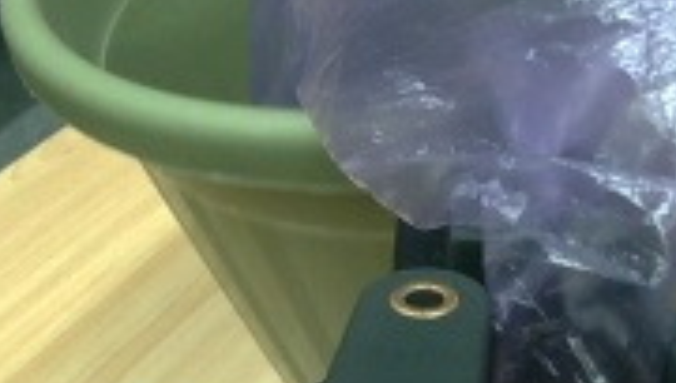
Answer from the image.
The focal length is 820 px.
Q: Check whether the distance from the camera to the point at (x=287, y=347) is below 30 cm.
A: Yes.
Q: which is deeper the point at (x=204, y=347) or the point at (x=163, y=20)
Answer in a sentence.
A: Of the point at (x=204, y=347) and the point at (x=163, y=20), the more distant from the viewpoint is the point at (x=204, y=347).
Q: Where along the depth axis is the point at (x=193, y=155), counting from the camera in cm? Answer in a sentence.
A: From where the picture was taken, the point at (x=193, y=155) is about 13.6 cm away.
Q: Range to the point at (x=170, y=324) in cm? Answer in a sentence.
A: The estimated depth of the point at (x=170, y=324) from the camera is 37.5 cm.
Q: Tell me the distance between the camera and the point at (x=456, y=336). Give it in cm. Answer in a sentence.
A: By my estimate, the point at (x=456, y=336) is 6.9 cm from the camera.
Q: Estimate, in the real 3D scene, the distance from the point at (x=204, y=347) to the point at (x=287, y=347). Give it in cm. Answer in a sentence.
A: The distance of the point at (x=204, y=347) from the point at (x=287, y=347) is about 16.4 cm.
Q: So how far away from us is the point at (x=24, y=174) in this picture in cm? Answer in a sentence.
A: The point at (x=24, y=174) appears at a camera distance of 49.2 cm.
